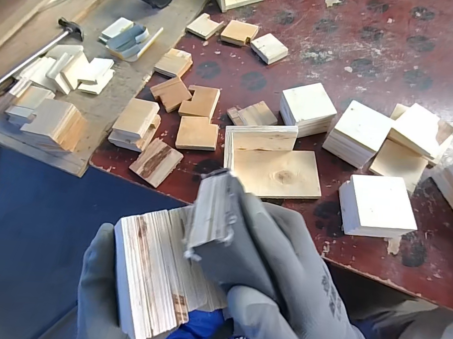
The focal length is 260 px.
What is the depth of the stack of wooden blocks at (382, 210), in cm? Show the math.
Edges: (340, 209), (412, 209)
Actual size ≈ 13.1 cm
Apparent size = 412 - 340 = 72 px
Distance = focal length · actual size / apparent size = 260 · 13.1 / 72 = 47.3 cm
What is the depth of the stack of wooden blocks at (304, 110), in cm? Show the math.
Edges: (281, 116), (333, 104)
Actual size ≈ 12.0 cm
Apparent size = √((333 - 281)² + (116 - 104)²) = 53 px
Distance = focal length · actual size / apparent size = 260 · 12.0 / 53 = 58.9 cm
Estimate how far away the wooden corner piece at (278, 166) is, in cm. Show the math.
Edges: (223, 164), (316, 164)
Actual size ≈ 18.6 cm
Apparent size = 316 - 223 = 93 px
Distance = focal length · actual size / apparent size = 260 · 18.6 / 93 = 52.0 cm
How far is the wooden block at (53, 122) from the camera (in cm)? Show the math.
Edges: (74, 105), (39, 147)
Actual size ≈ 12.8 cm
Apparent size = √((74 - 39)² + (147 - 105)²) = 55 px
Distance = focal length · actual size / apparent size = 260 · 12.8 / 55 = 60.5 cm
